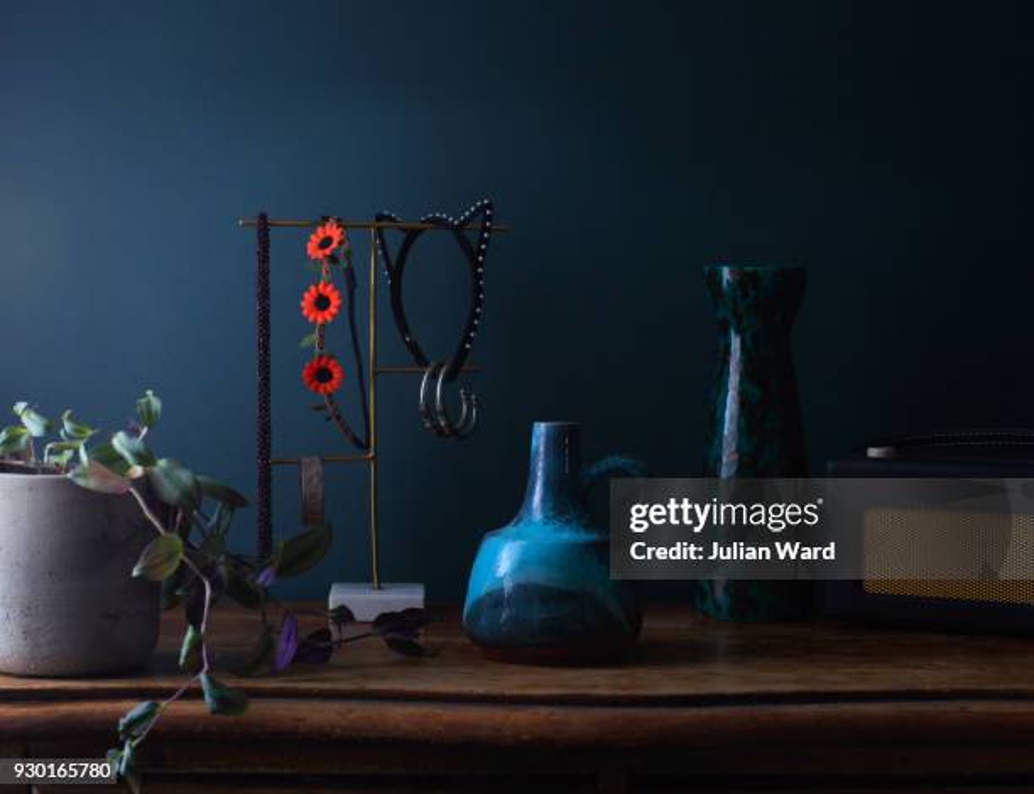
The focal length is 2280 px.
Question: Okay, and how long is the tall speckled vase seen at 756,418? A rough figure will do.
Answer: 0.3 meters

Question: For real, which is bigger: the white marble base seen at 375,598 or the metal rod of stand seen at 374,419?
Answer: the metal rod of stand

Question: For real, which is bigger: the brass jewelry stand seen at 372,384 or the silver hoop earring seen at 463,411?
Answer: the brass jewelry stand

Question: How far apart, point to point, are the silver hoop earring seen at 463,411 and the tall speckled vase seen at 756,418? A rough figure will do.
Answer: 0.3 meters

